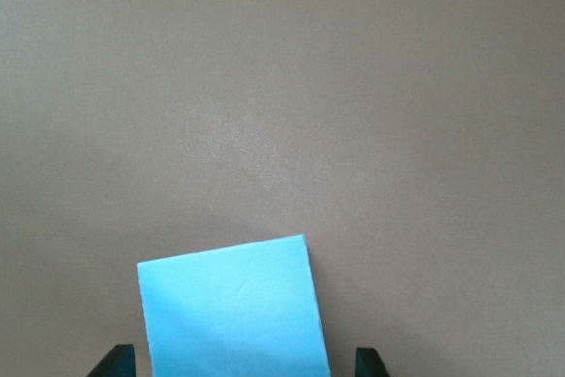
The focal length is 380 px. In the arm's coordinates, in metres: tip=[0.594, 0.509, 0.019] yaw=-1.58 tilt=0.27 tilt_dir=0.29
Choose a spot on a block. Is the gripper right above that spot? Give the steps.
Block: at (234, 332)
Where the gripper would land: (249, 355)
Offset right in the image ≈ 0.001 m
Offset up in the image ≈ 0.016 m
Image right, in the arm's axes = (cos(yaw), sin(yaw)) = (cos(-1.58), sin(-1.58)) = (-0.009, -1.000)
Image up, in the arm's axes = (-sin(yaw), cos(yaw)) = (1.000, -0.009)
Move = offset right × image right + offset up × image up = 0.001 × (-0.009, -1.000) + 0.016 × (1.000, -0.009) = (0.016, -0.001) m
Target = tip + move = (0.594, 0.509) + (0.016, -0.001) = (0.610, 0.508) m
Length of the move = √(0.016² + (-0.001)²) = 0.016 m
Lined up (within 0.02 m)? 0.016 < 0.02, so yes
